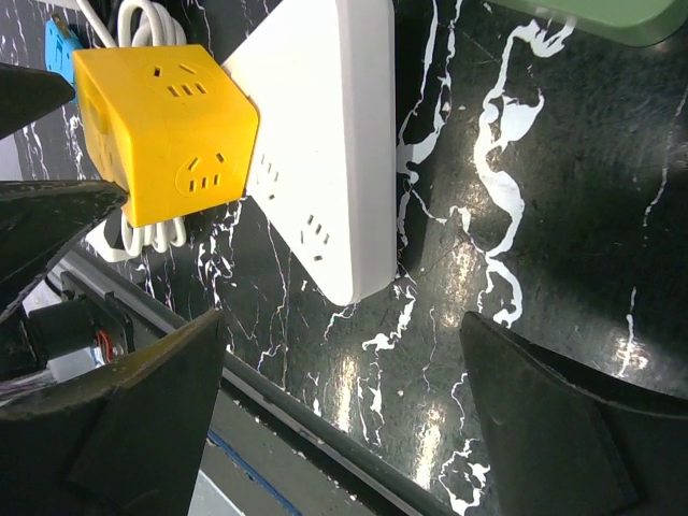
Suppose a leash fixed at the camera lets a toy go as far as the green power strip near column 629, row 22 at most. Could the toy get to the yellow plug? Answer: no
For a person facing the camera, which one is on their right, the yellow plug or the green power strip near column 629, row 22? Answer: the yellow plug
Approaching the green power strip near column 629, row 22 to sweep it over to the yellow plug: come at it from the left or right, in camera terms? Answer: right
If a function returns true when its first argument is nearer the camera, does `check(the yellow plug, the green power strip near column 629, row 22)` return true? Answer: no
